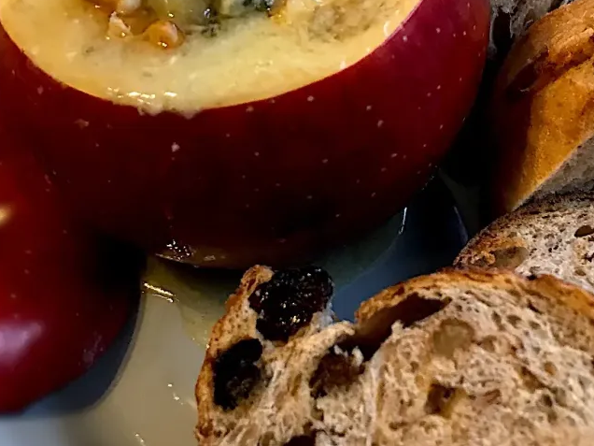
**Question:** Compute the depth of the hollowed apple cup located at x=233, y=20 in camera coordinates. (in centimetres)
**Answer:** About 24.7 centimetres

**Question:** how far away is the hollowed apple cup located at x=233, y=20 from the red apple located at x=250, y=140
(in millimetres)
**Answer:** About 20 millimetres

